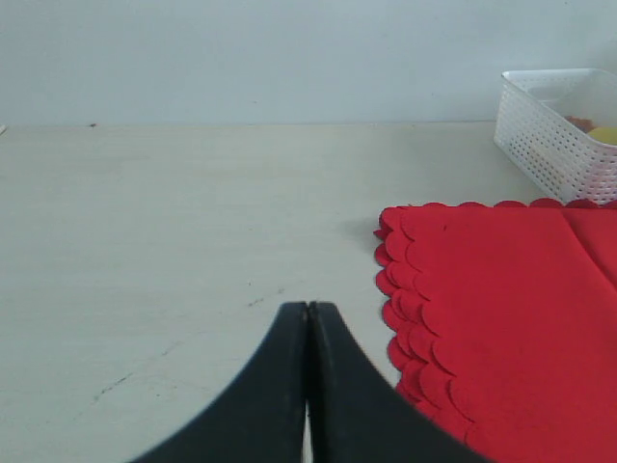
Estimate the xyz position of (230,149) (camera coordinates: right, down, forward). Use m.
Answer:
(-0.099, -0.078, 0.618)

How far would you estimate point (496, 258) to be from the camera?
423 mm

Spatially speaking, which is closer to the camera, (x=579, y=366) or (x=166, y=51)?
(x=579, y=366)

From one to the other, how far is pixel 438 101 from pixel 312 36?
20.5cm

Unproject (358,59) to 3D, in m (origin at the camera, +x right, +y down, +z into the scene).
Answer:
(0.069, -0.202, 0.639)

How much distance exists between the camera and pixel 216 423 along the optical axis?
0.219ft

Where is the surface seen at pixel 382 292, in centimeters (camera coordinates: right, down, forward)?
(6.4, 7.0, 40.3)

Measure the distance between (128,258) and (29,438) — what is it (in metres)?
0.172

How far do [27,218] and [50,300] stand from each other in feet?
0.445

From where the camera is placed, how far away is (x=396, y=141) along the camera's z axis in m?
0.642

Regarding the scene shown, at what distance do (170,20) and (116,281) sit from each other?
0.348m

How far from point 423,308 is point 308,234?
140 mm

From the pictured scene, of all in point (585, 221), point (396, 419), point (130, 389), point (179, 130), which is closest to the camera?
point (396, 419)

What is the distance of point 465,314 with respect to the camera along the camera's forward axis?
1.214ft

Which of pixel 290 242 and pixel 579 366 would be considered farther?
pixel 290 242

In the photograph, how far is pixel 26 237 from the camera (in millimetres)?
462

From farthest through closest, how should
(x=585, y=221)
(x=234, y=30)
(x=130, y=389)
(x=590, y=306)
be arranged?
1. (x=234, y=30)
2. (x=585, y=221)
3. (x=590, y=306)
4. (x=130, y=389)

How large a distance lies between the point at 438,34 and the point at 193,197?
38.2 cm

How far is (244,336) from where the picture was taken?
0.364 m

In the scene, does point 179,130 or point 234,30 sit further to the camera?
point 179,130

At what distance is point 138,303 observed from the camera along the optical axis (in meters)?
0.392

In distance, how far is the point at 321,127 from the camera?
0.676 metres

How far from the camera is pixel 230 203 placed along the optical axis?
515mm
